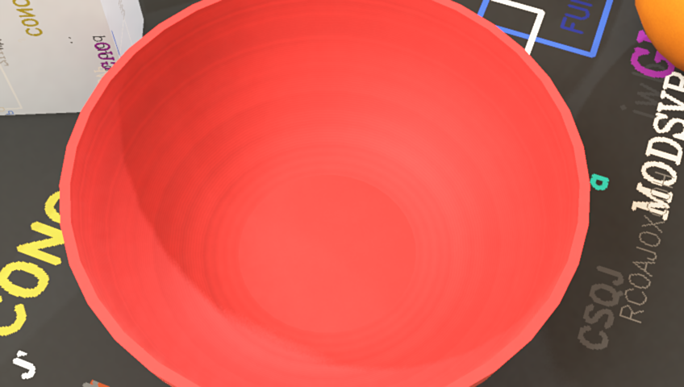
Q1. How far away does the point at [289, 164] sit from the point where this was shot in centimeters? A rough figure will do. Number only.
A1. 32

Q2. Please identify which of the point at [531, 17] and the bowl @ [324, 196] is nearest the camera.
A2. bowl @ [324, 196]

Q3. Ranking the point at [271, 121] and the point at [96, 149] by distance from the camera, which comes out farther?
A3. point at [271, 121]

Q4. Could you estimate how far the point at [269, 235] is from the camera in centimeters? A rough figure will do. Number only.
A4. 31

Q5. How far away does the point at [72, 117] sit from the point where this was shot in centimeters? A rough figure will do. Number only.
A5. 34

